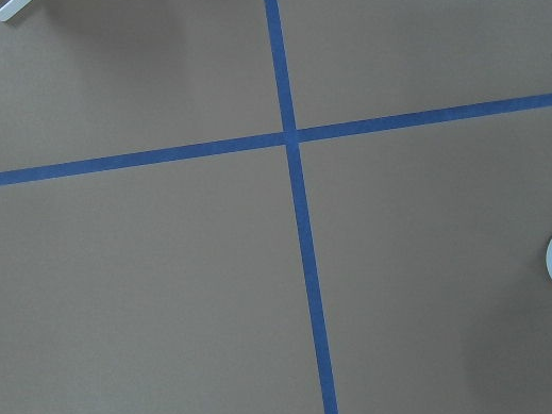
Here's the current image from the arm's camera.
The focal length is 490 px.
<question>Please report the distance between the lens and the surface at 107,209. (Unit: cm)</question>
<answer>37.3 cm.</answer>
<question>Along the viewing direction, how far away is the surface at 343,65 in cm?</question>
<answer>I'd estimate 37.2 cm.</answer>
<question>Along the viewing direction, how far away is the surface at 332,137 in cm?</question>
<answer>Looks like 37.2 cm.</answer>
